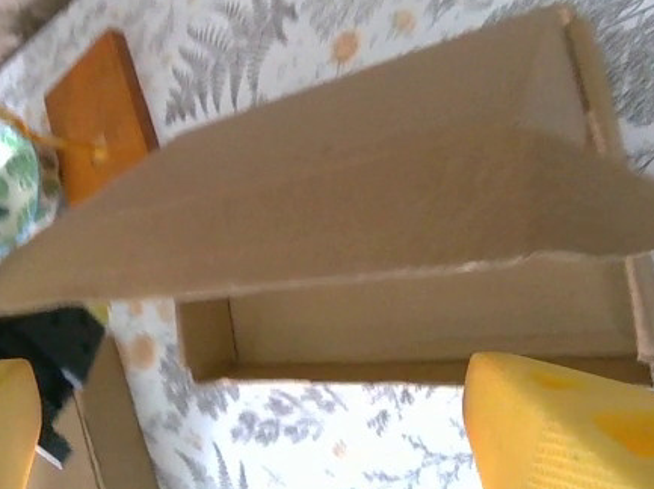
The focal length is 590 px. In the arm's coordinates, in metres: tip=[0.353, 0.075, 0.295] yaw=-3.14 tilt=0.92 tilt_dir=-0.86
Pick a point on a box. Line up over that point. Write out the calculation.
Box: at (423, 320)
Spot straight below the gripper: (596, 314)
Gap right in the image: about -0.091 m
Gap up in the image: about -0.004 m
Image right, in the arm's axes = (cos(yaw), sin(yaw)) = (cos(-3.14), sin(-3.14)) = (-1.000, -0.002)
Image up, in the arm's axes = (-sin(yaw), cos(yaw)) = (0.002, -1.000)
Move = gap right * image right + gap up * image up = -0.091 * (-1.000, -0.002) + (-0.004) * (0.002, -1.000) = (0.091, 0.004) m
Target = tip + move = (0.353, 0.075) + (0.091, 0.004) = (0.444, 0.079) m
Distance to move = sqrt(0.091^2 + 0.004^2) = 0.091 m
Lined up before moving (within 0.02 m)? 0.091 >= 0.02, so no
